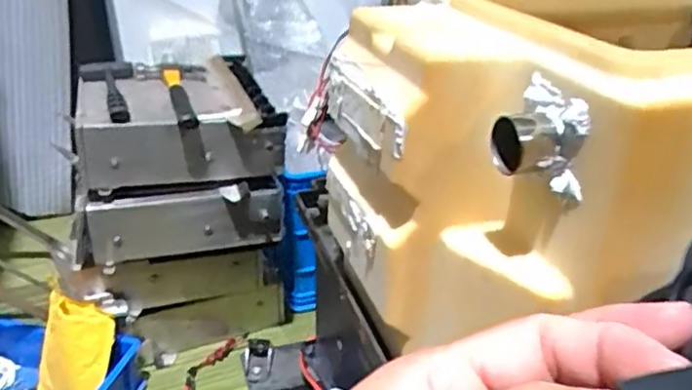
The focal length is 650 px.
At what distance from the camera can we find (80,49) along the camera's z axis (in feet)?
4.72

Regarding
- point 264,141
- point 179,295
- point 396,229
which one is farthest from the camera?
point 179,295

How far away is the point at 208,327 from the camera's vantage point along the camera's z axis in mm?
1053

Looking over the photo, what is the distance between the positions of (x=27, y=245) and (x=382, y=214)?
1.13m

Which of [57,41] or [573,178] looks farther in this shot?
[57,41]

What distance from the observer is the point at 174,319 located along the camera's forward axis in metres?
1.04

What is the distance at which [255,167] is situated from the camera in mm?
892

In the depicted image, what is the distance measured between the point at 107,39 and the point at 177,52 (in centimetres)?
25.1

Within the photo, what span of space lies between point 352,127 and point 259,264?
0.65 metres

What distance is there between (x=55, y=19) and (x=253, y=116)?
0.79 meters

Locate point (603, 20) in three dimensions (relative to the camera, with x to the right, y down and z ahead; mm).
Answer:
(215, -145, 541)

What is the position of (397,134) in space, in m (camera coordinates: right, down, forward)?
(0.028, -0.033, 0.355)

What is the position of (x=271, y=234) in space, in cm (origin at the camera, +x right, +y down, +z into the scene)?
(-10.7, 5.7, 93.1)

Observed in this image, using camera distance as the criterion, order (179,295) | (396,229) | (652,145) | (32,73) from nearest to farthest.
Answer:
1. (652,145)
2. (396,229)
3. (179,295)
4. (32,73)

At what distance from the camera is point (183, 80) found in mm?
984

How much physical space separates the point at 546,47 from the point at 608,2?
7.73 inches

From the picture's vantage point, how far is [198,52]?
5.590 feet

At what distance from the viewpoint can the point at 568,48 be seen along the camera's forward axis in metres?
0.34

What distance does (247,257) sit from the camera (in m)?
1.02

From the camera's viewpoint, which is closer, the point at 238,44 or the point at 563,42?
the point at 563,42

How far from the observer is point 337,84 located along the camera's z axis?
45.2cm

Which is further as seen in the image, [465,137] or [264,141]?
[264,141]

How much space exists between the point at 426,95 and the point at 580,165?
8.6cm
